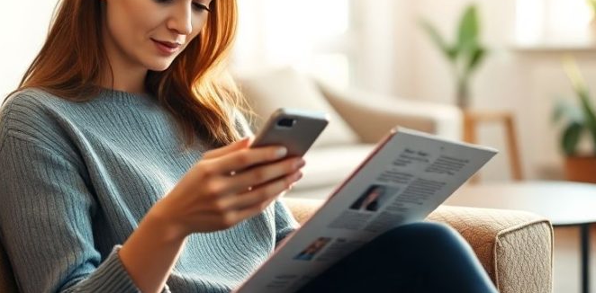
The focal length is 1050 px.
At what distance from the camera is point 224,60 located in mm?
1698

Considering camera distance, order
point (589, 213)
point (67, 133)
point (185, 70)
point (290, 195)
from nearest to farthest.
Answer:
point (67, 133), point (185, 70), point (589, 213), point (290, 195)

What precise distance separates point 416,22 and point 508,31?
1.72 ft

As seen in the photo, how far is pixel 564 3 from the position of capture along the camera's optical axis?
522 centimetres

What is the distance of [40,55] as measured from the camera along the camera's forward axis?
4.89 feet

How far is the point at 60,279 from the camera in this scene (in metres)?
1.21

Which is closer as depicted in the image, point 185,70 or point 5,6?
point 185,70

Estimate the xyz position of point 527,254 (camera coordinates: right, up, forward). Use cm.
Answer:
(36, -17, 170)

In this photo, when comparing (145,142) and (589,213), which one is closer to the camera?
(145,142)

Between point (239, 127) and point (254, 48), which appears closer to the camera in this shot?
point (239, 127)

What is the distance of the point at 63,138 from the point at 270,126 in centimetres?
37

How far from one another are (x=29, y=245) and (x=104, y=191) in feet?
0.40

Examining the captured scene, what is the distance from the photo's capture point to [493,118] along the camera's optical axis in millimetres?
4969

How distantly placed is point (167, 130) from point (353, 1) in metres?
4.10

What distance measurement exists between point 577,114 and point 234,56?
5.59 feet

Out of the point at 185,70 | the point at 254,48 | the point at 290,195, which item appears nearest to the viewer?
the point at 185,70

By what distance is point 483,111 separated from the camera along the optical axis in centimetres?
514

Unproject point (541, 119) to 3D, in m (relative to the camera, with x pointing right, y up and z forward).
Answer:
(1.15, 0.13, 5.06)

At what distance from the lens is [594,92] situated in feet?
16.1

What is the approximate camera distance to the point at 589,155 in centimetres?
471

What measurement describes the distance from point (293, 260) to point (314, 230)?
0.18 feet

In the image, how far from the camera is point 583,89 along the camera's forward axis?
4.72 meters

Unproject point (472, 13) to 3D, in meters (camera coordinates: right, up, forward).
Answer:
(0.82, 0.63, 5.02)
